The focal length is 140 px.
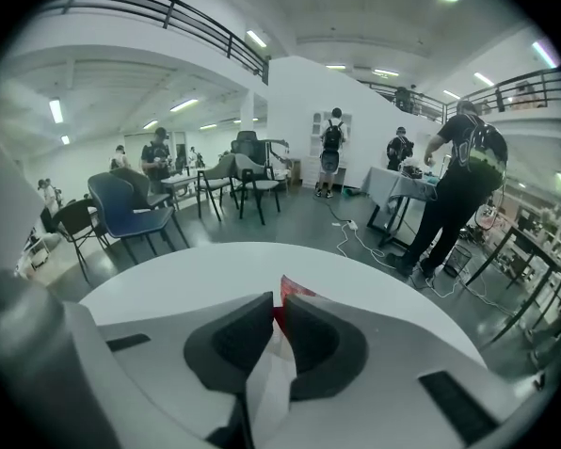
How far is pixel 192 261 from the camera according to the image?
190mm

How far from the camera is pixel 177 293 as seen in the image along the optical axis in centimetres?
14.5

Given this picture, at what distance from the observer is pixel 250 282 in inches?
6.77

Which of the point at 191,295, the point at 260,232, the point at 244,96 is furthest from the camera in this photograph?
the point at 244,96

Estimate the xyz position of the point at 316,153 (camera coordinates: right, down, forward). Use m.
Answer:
(0.974, -1.886, 3.493)

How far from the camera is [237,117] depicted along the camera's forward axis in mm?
4325

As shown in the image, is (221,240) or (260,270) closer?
(260,270)

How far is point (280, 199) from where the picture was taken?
2.633 meters

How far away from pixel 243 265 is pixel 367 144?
419.0 centimetres

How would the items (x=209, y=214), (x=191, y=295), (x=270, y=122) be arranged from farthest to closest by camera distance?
(x=270, y=122) > (x=209, y=214) > (x=191, y=295)

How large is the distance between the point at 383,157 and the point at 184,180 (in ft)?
14.820

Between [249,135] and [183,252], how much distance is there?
8.032ft

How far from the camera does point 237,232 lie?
1.548m

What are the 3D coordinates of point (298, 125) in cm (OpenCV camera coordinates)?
(50.4, -266.6, 334.4)

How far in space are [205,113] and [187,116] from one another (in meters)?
0.730

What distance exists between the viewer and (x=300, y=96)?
9.787 ft

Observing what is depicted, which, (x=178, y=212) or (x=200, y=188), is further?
(x=178, y=212)

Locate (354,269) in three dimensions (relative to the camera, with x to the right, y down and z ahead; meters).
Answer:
(0.109, 0.067, 0.192)

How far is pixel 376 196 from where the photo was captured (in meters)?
1.306

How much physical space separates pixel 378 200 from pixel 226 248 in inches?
57.99

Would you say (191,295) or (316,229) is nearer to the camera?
(191,295)

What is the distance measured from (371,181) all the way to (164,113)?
599.3 centimetres

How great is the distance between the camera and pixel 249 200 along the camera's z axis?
2469 mm
